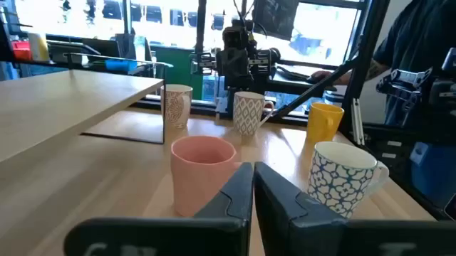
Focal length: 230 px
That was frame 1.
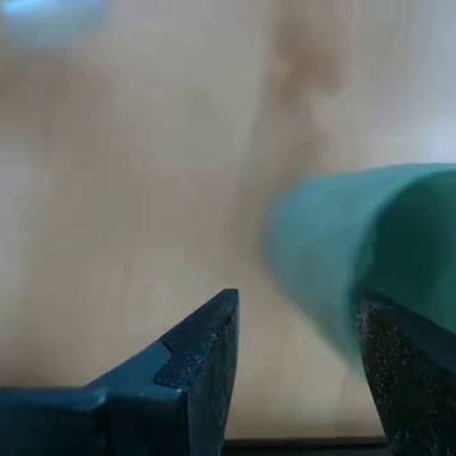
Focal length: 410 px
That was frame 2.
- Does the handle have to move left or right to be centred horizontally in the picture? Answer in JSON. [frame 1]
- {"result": "left"}
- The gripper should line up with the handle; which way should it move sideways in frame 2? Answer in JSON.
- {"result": "left"}
